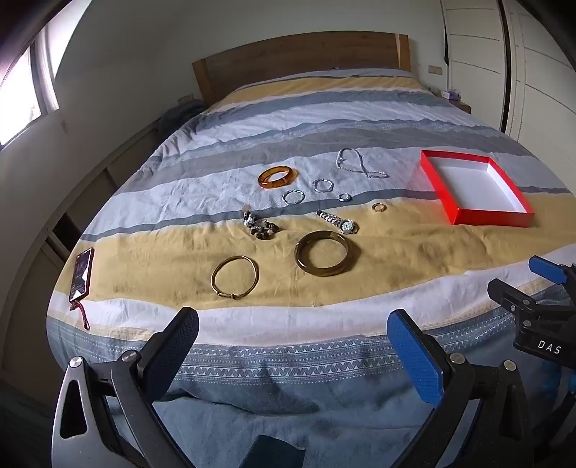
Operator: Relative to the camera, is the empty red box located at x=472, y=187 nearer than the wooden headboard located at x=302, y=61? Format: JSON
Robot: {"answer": true}
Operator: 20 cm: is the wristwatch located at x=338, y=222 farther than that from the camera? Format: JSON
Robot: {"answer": true}
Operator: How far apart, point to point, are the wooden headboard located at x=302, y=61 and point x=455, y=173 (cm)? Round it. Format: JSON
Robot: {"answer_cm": 166}
